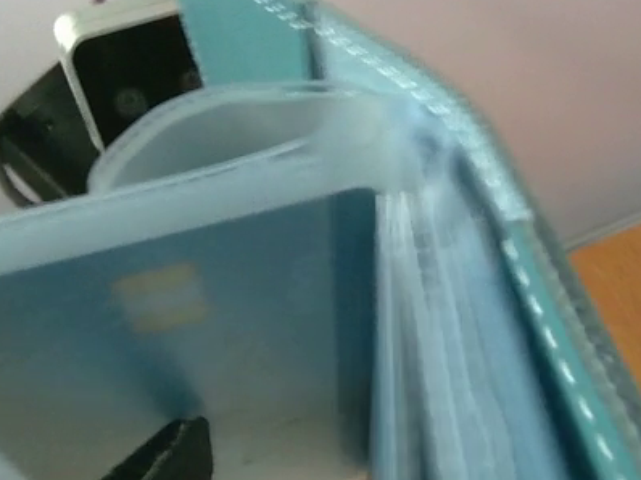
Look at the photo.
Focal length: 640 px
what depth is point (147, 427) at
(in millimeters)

100 mm

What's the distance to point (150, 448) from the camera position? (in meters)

0.081 m

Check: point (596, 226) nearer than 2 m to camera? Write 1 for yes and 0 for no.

1

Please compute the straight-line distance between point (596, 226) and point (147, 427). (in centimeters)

80.5 cm

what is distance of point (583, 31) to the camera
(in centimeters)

66.3 cm

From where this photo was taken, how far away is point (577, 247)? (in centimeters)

76.0 cm

